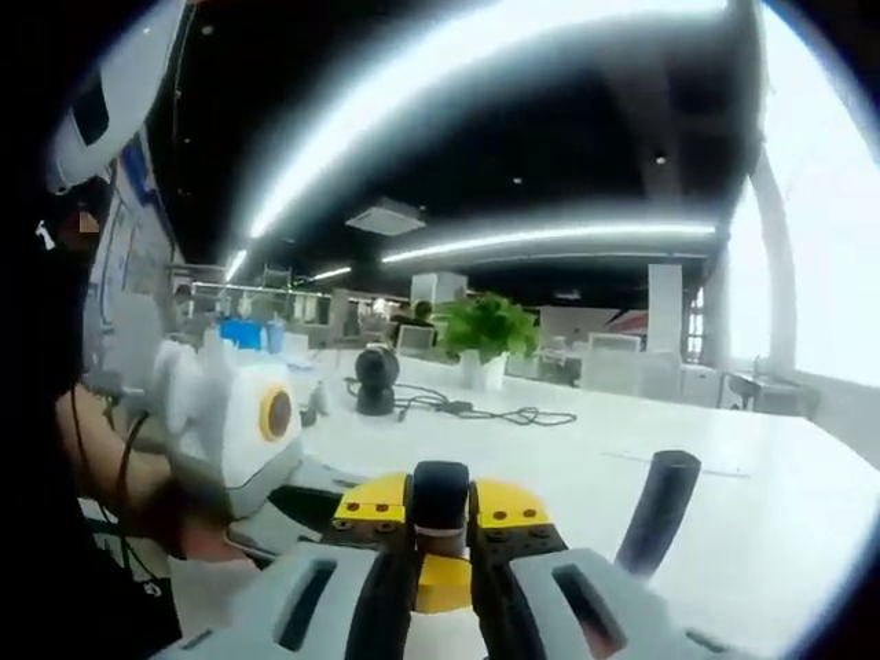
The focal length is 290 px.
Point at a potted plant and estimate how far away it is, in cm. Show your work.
Position in the image: (490, 329)
Edges: (448, 351), (536, 330)
Span in the image = √((536 - 448)² + (351 - 330)²) = 90 px
Physical span ≈ 28.3 cm
Distance from the camera = focal length · physical span / span in the image = 290 · 28.3 / 90 = 91.2 cm
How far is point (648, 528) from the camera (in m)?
0.123
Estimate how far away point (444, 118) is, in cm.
186.3
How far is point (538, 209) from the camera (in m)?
3.197
